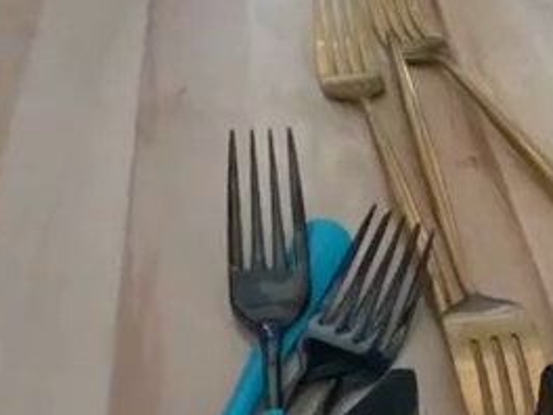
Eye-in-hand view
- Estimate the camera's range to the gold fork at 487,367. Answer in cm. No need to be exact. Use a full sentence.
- Measured from the camera, the gold fork at 487,367 is 18 cm away.
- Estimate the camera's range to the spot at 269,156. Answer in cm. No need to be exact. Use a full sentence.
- Measured from the camera, the spot at 269,156 is 27 cm away.
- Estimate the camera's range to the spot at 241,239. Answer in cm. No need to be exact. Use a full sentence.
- Measured from the camera, the spot at 241,239 is 24 cm away.
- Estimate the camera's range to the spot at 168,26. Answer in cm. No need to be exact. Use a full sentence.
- Measured from the camera, the spot at 168,26 is 33 cm away.
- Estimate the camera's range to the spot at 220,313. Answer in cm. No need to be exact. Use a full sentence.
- Measured from the camera, the spot at 220,313 is 22 cm away.
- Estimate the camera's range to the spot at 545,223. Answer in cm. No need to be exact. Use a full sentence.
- Measured from the camera, the spot at 545,223 is 24 cm away.
